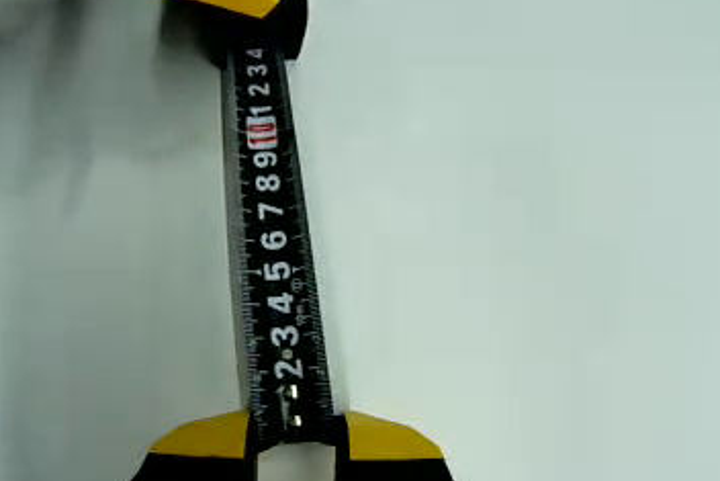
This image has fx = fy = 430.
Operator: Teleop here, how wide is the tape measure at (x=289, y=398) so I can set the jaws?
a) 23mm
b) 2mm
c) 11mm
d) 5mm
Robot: a) 23mm
